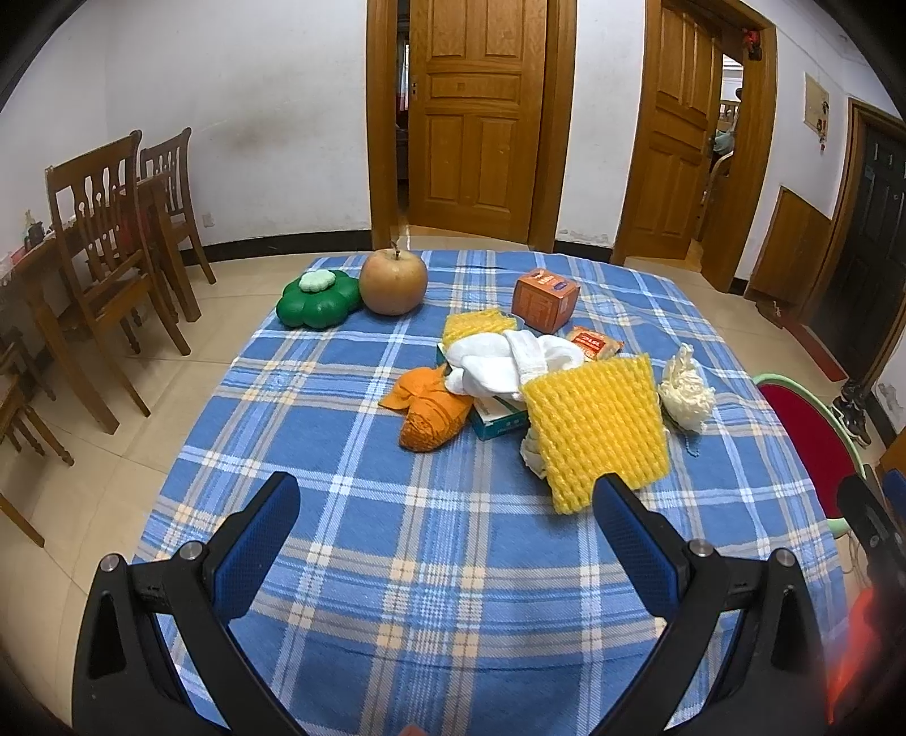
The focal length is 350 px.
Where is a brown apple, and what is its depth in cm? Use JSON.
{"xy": [394, 277], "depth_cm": 30.9}
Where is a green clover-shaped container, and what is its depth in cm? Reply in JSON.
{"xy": [319, 310], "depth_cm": 31.5}
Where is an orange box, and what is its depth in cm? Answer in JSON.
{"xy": [545, 297], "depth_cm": 30.6}
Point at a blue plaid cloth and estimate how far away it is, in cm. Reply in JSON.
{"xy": [429, 591], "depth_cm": 15.5}
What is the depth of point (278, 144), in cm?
139.1
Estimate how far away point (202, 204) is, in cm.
157.5
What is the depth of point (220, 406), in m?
0.243
